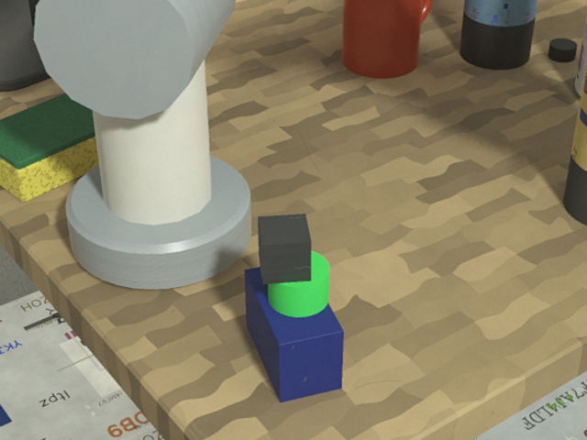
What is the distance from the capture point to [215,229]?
25.81 inches

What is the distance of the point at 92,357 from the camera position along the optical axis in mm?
1591

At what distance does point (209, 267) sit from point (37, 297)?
1.10 meters

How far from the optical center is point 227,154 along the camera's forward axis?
2.595 ft

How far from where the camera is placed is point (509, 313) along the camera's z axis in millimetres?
644

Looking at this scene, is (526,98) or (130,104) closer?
(130,104)

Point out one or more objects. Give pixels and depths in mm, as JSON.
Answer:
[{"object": "cap", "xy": [562, 50], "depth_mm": 903}]

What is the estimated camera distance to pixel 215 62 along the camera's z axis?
2.987ft

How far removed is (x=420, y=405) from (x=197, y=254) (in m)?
0.17

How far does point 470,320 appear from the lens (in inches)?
25.17

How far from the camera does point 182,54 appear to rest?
0.57 metres

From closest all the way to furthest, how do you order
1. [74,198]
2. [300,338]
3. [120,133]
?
[300,338] → [120,133] → [74,198]

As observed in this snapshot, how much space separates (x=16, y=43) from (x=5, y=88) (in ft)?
0.23

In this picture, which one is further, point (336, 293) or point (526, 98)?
point (526, 98)

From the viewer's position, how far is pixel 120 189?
65.1 centimetres

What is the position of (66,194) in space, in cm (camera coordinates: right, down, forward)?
(-15.8, -1.8, 74.8)

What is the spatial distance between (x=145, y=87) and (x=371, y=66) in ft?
1.10

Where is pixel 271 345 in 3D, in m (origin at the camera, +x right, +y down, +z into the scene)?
(-0.012, 0.068, 0.578)
